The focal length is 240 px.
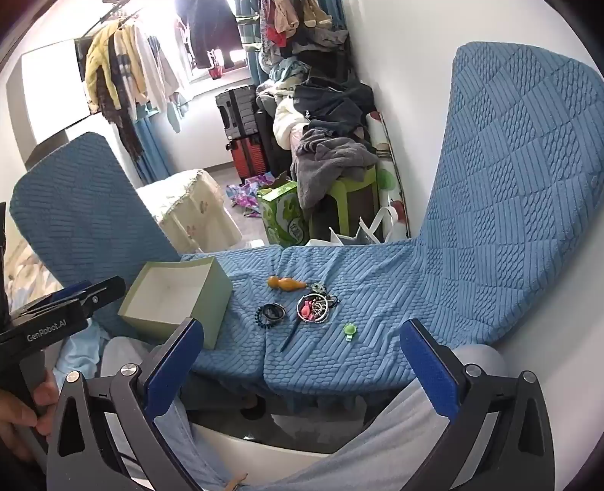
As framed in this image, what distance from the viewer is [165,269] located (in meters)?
0.540

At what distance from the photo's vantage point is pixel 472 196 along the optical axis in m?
0.314

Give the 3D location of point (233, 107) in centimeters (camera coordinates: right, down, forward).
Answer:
(-49.8, -101.5, 144.8)

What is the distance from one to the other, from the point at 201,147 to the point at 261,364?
8.238 ft

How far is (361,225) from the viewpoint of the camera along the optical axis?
0.861 meters

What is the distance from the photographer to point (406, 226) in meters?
0.863

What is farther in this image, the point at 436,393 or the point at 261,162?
the point at 261,162

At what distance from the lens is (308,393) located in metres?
0.366

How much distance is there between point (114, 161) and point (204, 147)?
2.090m

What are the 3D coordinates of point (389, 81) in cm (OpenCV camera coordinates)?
(35.6, -67.0, 72.9)

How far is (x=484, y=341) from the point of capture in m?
0.249

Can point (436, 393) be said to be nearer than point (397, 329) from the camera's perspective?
Yes

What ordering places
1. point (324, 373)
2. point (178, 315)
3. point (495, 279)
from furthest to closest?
1. point (178, 315)
2. point (324, 373)
3. point (495, 279)

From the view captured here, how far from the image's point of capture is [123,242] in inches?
19.15

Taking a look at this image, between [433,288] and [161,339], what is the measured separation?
632mm

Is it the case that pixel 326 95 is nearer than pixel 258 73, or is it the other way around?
pixel 326 95

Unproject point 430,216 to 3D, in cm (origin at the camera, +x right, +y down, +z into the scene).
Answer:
(29.5, -6.8, 47.8)

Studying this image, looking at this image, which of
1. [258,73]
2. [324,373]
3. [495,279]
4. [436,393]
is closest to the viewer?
[436,393]

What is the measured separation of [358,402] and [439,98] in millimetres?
933

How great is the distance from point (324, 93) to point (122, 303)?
3.864 feet

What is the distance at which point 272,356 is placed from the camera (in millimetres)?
406

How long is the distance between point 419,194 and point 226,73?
6.609 ft

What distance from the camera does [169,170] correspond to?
235.3 cm
